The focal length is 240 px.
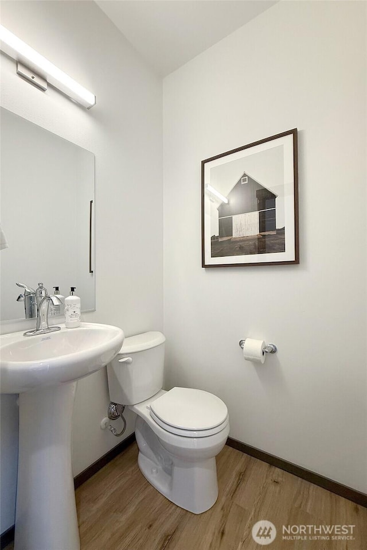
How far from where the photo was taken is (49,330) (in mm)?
1060

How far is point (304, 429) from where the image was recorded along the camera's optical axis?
131 centimetres

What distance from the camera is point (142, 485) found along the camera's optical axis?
129 centimetres

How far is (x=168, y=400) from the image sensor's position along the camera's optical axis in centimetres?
130

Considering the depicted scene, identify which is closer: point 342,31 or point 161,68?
point 342,31

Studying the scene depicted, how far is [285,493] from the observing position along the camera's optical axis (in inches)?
48.5

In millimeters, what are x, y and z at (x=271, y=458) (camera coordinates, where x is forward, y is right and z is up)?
(1414, 518, -1077)

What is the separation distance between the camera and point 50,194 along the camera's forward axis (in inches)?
46.6

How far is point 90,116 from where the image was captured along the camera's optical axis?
1.34 m

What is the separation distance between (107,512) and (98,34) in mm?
2526

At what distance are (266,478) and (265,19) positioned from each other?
103 inches

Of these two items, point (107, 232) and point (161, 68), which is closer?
point (107, 232)

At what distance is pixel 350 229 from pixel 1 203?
5.18ft

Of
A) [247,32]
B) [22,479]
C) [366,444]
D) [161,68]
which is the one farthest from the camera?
[161,68]

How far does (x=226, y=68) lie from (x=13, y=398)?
7.13ft

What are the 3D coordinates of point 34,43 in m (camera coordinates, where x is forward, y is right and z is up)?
(1.10, -0.69, 1.06)

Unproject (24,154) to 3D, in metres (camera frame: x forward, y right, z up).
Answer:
(1.08, -0.72, 0.54)

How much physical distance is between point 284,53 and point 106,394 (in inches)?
86.5

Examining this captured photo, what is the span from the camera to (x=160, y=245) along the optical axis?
186cm

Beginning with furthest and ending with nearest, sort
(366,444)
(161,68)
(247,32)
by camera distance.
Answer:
(161,68) > (247,32) > (366,444)

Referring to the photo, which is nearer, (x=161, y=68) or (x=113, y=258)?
(x=113, y=258)

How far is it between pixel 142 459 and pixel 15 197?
1.53m

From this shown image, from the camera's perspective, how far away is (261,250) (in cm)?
141
